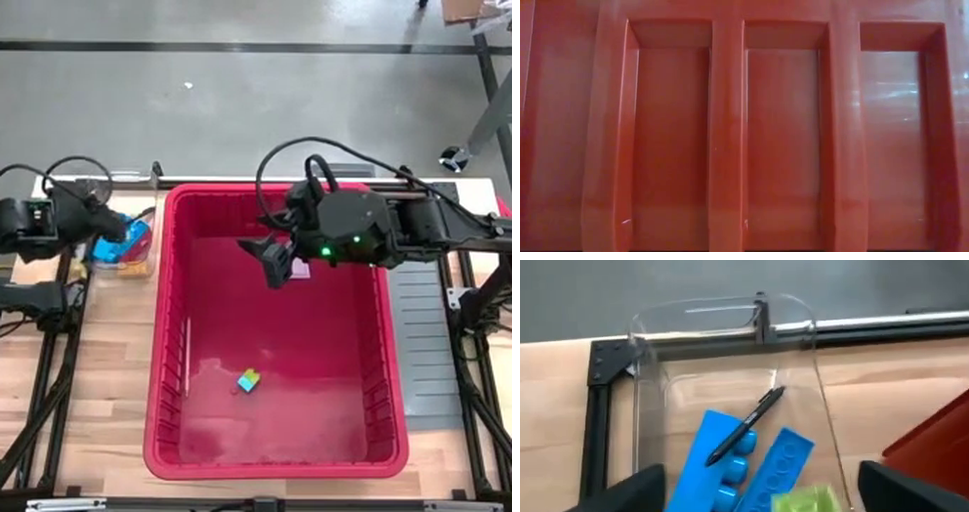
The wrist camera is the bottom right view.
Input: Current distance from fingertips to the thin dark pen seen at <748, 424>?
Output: 216mm.
